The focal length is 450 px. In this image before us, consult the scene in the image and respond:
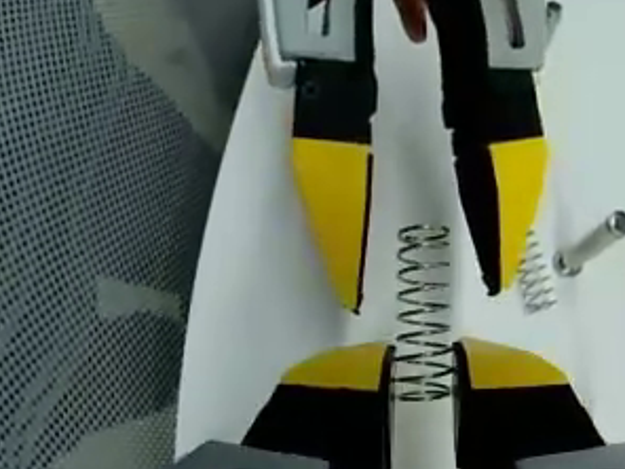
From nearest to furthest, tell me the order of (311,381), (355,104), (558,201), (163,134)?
(311,381)
(355,104)
(558,201)
(163,134)

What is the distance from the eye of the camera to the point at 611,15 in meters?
0.268

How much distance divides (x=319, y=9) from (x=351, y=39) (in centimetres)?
1.3

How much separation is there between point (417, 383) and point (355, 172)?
6.2cm

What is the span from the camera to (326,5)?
11.5cm

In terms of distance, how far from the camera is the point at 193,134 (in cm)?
26.6

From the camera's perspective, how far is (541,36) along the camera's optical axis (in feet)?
0.385

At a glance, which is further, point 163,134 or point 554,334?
point 163,134

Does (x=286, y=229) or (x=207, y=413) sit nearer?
(x=207, y=413)

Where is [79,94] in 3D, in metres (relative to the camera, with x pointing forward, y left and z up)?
(0.201, 0.123, 0.064)

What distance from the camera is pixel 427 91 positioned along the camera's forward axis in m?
0.251

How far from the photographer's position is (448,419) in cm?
18.6

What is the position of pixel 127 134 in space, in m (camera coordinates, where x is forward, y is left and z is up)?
(0.229, 0.104, 0.050)

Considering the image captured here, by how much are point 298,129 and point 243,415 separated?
0.139 metres

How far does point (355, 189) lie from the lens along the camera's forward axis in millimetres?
120

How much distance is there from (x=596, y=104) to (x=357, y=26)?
0.211 meters

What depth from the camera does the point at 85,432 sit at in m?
0.188
